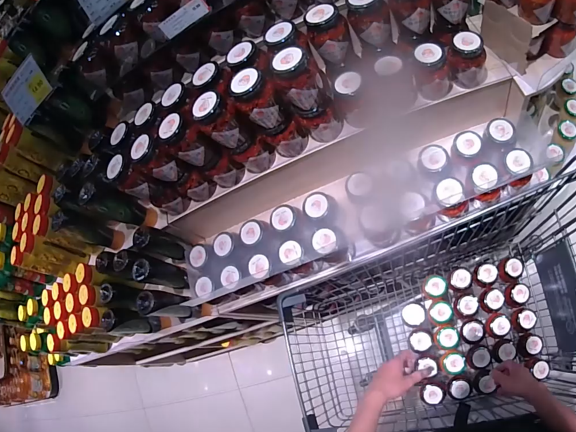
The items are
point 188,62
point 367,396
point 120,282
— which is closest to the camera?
point 367,396

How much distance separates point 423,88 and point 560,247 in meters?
0.472

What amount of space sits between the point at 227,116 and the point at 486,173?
464mm

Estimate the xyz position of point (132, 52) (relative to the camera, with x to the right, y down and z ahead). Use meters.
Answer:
(-0.322, -0.312, 0.593)

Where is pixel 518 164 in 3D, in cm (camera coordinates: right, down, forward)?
(41.3, -10.1, 54.0)

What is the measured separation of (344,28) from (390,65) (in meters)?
0.101

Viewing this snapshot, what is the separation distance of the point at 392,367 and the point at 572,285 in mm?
442

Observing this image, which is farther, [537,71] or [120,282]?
[120,282]

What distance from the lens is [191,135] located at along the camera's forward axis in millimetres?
582

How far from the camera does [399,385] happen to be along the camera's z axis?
0.552m

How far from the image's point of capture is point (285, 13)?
608 mm

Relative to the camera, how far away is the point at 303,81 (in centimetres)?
51.0

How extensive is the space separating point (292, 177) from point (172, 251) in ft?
1.185

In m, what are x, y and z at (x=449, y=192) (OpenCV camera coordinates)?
(0.289, -0.045, 0.589)

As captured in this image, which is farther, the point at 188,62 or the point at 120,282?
the point at 120,282

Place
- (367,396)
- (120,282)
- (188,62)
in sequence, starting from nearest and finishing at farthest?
(367,396), (188,62), (120,282)

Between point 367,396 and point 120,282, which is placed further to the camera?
point 120,282

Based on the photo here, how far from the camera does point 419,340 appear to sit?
81.5 cm

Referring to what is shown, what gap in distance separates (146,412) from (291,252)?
88.90 inches

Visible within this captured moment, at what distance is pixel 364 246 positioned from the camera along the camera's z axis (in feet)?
2.426

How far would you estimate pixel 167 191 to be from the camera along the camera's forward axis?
0.712m

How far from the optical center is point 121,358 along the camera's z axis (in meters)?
1.399

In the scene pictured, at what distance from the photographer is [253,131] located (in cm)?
63.1
